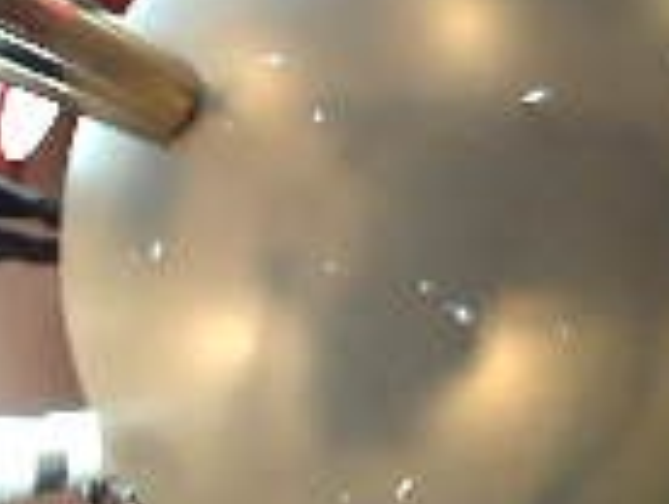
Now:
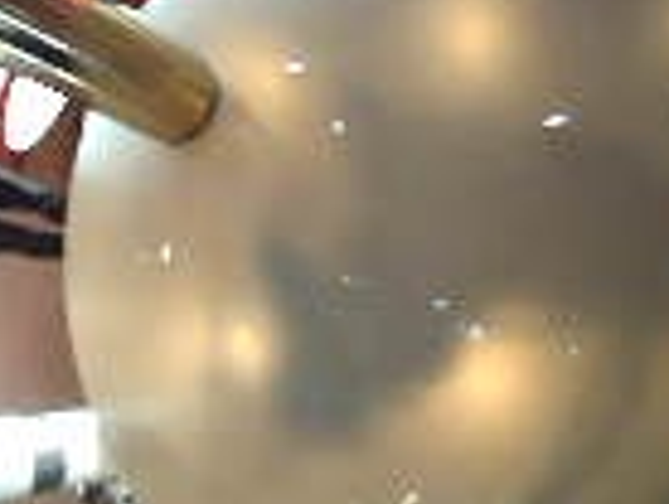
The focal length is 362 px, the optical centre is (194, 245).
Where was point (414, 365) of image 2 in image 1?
[408, 355]
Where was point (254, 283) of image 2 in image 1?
[250, 280]
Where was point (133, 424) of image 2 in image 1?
[133, 424]
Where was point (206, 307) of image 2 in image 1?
[202, 306]
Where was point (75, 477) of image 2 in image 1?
[78, 478]
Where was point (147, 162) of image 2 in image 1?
[137, 163]
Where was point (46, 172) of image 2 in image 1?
[43, 178]
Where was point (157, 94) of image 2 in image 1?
[145, 97]
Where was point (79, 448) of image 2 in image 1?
[82, 449]
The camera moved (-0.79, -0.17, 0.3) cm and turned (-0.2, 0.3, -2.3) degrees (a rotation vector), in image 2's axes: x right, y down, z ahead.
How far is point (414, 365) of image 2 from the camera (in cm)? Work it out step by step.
Match in image 1: (408, 355)
Lens distortion: too large to triangulate
Estimated depth ~ 20.3 cm
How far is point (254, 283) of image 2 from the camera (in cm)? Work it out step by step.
Match in image 1: (250, 280)
Lens distortion: small
With the camera's turn undone = (250, 280) rotated by (0.2, -0.3, 2.3) degrees = (247, 281)
Shift in x = 247 - 254 = -7 px, too small to triangulate
Estimated depth ~ 29.5 cm
